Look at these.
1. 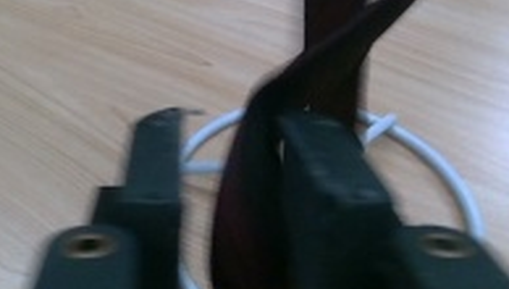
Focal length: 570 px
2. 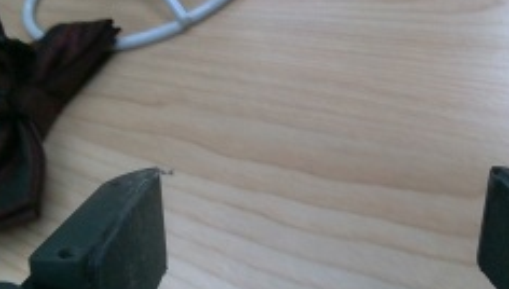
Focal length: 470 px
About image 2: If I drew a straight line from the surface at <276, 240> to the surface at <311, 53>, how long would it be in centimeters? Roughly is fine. 9 centimetres
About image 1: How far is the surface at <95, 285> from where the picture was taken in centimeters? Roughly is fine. 6 centimetres
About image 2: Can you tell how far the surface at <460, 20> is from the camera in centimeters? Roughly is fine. 20 centimetres
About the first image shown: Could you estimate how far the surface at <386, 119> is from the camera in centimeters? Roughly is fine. 29 centimetres
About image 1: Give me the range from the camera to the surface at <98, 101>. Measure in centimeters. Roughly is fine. 29 centimetres
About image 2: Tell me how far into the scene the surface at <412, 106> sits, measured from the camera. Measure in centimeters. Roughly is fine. 17 centimetres
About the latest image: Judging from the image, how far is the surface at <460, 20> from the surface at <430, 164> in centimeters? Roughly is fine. 8 centimetres
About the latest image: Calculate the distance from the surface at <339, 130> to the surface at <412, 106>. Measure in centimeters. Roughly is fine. 3 centimetres
